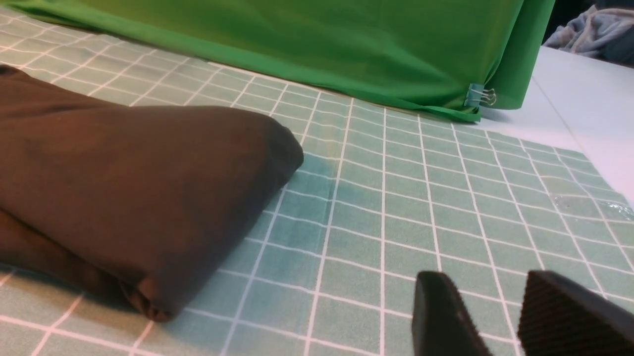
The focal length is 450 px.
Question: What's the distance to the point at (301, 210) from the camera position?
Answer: Around 372 mm.

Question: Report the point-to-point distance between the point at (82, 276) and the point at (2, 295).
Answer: About 60 mm apart.

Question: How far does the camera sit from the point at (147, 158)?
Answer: The point at (147, 158) sits about 306 mm away.

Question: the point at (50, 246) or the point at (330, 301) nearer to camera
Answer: I'd say the point at (50, 246).

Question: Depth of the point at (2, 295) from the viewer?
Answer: 265 mm from the camera.

